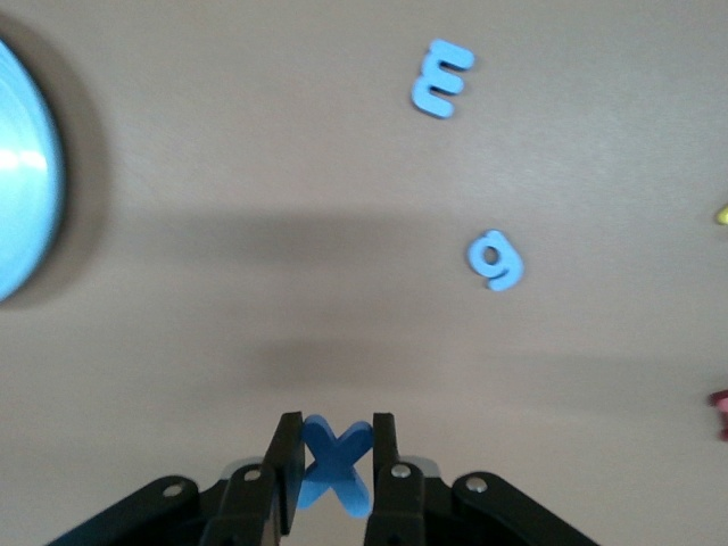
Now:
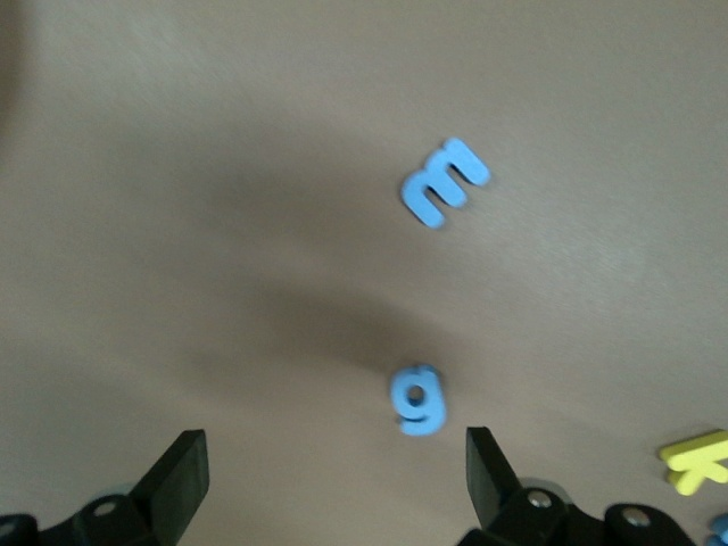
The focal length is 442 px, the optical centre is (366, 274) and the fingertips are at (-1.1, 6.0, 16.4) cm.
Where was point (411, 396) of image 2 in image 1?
[487, 257]
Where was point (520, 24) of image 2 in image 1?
out of view
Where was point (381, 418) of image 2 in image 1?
[471, 287]
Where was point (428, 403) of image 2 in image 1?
[503, 257]
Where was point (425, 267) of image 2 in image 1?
[455, 151]
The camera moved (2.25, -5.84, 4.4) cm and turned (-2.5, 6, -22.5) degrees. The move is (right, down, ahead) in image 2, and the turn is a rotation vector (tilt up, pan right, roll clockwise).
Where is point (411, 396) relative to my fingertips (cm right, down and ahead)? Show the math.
In image 1: (487, 257)
Lens distortion: small
Without the rotation = (487, 257) rotated by (2.5, -6, 22.5) degrees = (441, 276)
Disparity in y = 276 - 396 = -120 px
Pixels from centre = 276 - 274 = 2 px
Depth = (focal length * move down - pixels from centre * move ahead) / disparity = (442 * (-5.84) - 2 * 4.4) / (-120) = (-2581.28 - 8.8) / (-120) = -2590.08 / (-120) = 21.6 cm
Right of the camera = (x - centre x) * depth / focal length = (411 - 366) * 21.6 / 442 = 2.2 cm
Down from the camera = (y - centre y) * depth / focal length = (396 - 274) * 21.6 / 442 = 6.0 cm
Offset = (right, down, depth) - fingertips = (2.2, 6.0, 21.6) - (-1.1, 6.0, 16.4) = (3.3, 0.0, 5.2) cm
Would closing now pinch that exact spot? no
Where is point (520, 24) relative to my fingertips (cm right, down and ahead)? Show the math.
In image 1: out of view, so can't triangulate
Depth by eye ≈ 18.8 cm
Right of the camera ≈ 6.6 cm
Down from the camera ≈ -10.8 cm
Offset = (right, down, depth) - fingertips = (6.6, -10.8, 18.8) - (-1.1, 6.0, 16.4) = (7.7, -16.8, 2.4) cm
Would closing now pinch that exact spot? no
